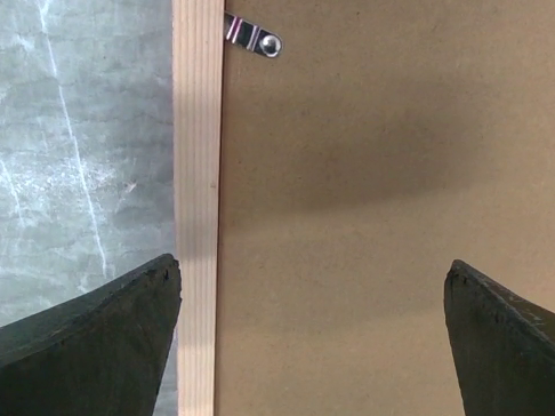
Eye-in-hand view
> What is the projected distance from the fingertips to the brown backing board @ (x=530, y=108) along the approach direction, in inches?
2.8 inches
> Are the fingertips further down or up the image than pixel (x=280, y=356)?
up
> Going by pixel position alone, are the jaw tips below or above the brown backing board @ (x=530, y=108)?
below
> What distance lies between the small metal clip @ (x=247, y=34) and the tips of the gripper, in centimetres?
7.6 centimetres
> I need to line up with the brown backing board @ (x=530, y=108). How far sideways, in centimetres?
8.2 centimetres right
